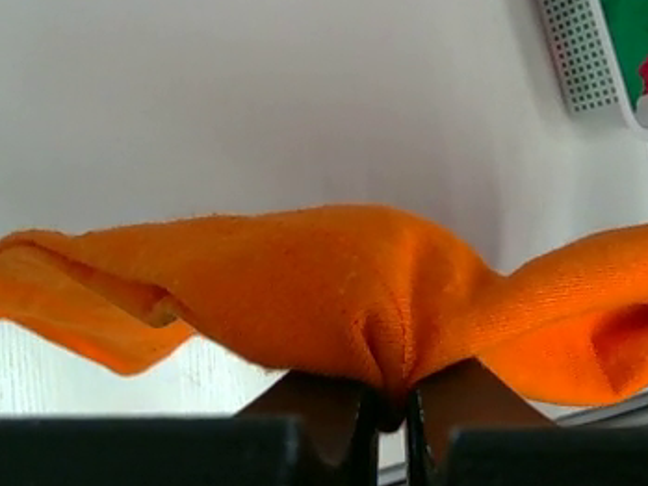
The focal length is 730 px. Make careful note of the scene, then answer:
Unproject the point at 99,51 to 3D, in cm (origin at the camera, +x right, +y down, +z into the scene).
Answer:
(-17.1, -14.8, 56.1)

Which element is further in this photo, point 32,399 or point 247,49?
point 247,49

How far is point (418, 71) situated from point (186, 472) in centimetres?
71.0

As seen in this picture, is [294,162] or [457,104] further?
[457,104]

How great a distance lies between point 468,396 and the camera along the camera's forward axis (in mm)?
84

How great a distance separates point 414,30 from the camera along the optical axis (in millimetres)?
715

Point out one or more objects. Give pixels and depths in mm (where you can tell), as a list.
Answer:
- white lattice basket (570, 10): 744 mm
- cloth (359, 295)

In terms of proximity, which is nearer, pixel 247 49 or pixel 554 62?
pixel 247 49

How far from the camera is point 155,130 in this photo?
1.900 ft

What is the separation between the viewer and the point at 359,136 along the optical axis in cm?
67.3

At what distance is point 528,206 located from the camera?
2.548ft

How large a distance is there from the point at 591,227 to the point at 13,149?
2.011ft

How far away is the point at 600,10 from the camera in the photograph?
2.309 feet

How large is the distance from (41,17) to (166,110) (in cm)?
11.0

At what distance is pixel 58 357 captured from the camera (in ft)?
1.770

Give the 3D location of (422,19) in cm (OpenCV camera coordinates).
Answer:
(9.9, -22.9, 72.0)

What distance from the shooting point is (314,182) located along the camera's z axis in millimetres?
646

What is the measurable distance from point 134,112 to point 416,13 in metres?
0.311
